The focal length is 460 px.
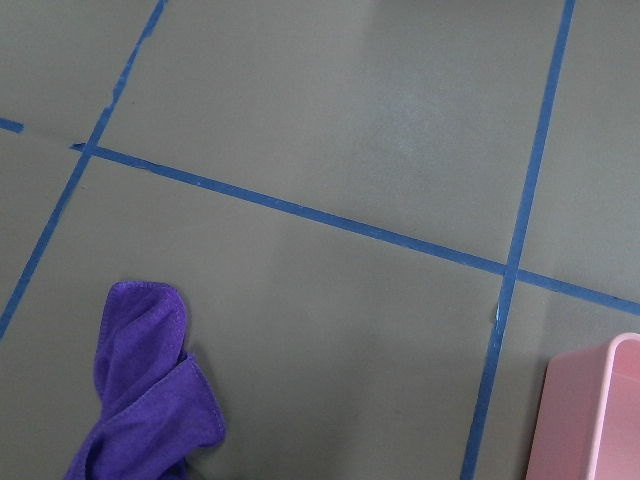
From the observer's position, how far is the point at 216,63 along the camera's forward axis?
46.1 cm

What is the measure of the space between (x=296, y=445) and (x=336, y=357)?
7.5cm

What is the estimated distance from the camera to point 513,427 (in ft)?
1.198

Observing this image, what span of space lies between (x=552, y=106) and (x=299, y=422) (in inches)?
14.45

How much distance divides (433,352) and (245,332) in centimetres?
15.8

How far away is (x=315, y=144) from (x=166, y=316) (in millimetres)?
203

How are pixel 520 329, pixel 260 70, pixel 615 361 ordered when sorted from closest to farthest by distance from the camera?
pixel 615 361, pixel 520 329, pixel 260 70

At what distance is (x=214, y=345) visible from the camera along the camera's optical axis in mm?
391

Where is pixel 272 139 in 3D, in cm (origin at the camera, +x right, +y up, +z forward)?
(-4.6, 9.4, 43.7)

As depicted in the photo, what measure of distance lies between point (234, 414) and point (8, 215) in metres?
0.278

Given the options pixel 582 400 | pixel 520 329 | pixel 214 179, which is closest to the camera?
pixel 582 400

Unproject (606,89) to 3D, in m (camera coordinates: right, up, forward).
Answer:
(0.272, 0.142, 0.440)

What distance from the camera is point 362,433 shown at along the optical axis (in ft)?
1.207

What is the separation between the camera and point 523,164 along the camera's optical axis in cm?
42.3

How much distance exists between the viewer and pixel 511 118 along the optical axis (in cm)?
43.5

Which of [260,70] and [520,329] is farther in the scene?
[260,70]

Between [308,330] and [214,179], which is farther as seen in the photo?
[214,179]

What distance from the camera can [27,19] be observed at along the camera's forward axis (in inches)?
18.99

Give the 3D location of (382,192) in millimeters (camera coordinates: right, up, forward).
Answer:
(56, 42, 420)

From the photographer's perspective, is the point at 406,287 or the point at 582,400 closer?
the point at 582,400

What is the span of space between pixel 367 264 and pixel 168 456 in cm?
21.7

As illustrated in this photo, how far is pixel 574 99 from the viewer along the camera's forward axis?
0.438 m

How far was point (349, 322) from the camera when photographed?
391 mm
